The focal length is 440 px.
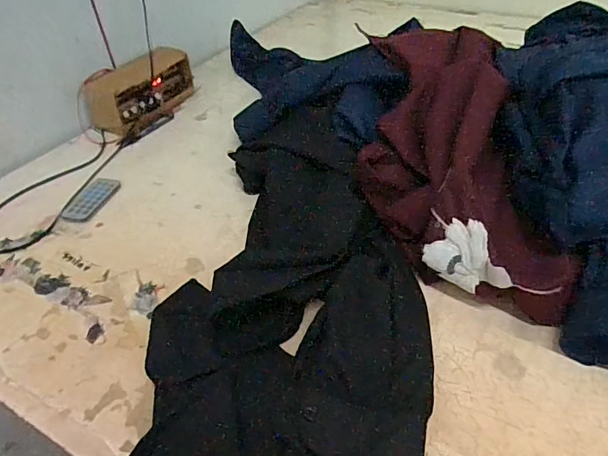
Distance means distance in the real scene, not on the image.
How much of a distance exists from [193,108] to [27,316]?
17.52 inches

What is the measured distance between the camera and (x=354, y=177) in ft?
1.682

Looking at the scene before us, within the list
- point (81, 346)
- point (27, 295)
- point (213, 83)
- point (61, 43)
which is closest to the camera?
point (81, 346)

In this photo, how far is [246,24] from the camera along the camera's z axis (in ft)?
3.427

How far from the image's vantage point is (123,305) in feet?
1.538

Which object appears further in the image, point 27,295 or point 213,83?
point 213,83

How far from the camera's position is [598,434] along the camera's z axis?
0.353 m

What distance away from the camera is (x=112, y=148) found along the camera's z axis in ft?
2.272

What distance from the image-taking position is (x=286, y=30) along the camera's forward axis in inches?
40.87

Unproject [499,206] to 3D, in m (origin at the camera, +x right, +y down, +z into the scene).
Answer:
(0.190, -0.021, 0.430)

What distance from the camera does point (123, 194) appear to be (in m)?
0.609

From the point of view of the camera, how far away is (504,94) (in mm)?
475

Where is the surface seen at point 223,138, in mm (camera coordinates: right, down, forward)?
(-128, -142, 706)

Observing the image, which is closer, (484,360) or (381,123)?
(484,360)

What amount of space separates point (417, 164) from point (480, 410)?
253 mm

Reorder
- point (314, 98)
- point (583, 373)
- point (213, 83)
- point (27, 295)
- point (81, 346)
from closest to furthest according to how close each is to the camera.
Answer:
1. point (583, 373)
2. point (81, 346)
3. point (27, 295)
4. point (314, 98)
5. point (213, 83)

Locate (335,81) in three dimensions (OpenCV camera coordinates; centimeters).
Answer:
(4.2, -19.7, 59.6)

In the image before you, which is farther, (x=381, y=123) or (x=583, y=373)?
(x=381, y=123)

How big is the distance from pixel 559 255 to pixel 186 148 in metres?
0.521

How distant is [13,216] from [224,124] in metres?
0.331

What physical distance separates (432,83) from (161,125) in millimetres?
457

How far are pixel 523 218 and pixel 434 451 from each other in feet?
0.746

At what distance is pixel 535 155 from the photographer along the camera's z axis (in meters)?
0.432
